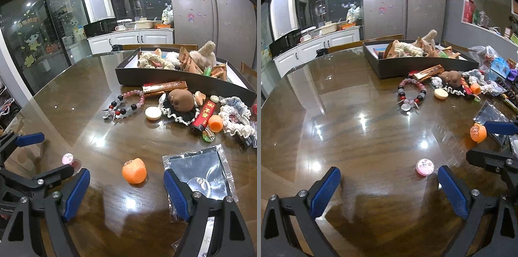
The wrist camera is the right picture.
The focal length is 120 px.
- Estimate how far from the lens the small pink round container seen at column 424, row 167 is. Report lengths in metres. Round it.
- 0.11 m.
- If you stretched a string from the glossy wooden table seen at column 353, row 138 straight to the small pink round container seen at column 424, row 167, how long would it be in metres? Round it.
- 0.09 m.
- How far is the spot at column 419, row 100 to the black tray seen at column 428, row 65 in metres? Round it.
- 0.12 m.
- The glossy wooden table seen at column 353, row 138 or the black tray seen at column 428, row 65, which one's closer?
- The glossy wooden table.
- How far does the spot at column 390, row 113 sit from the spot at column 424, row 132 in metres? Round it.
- 0.05 m.
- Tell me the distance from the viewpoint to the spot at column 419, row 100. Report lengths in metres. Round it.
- 0.18 m.
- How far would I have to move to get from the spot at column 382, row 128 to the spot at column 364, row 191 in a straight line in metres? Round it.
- 0.08 m.
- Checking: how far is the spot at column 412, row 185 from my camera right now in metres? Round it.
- 0.11 m.
